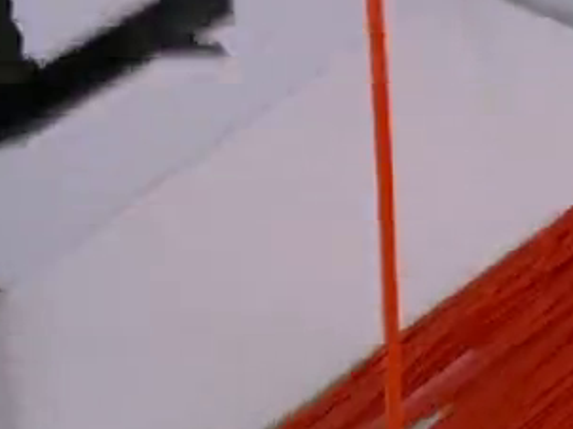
Q: Is the camera closer to the spot at pixel 255,289 than to the spot at pixel 238,150?
A: yes
Q: Is the camera closer to the spot at pixel 431,312 than to the spot at pixel 454,38?
A: yes
Q: Is the camera closer to the spot at pixel 539,374 than to the spot at pixel 363,18?
A: yes
Q: Kindly provide the distance between the spot at pixel 255,289 and the spot at pixel 431,312. [centimetres] Tell me briefly.
A: Around 17.7 cm.
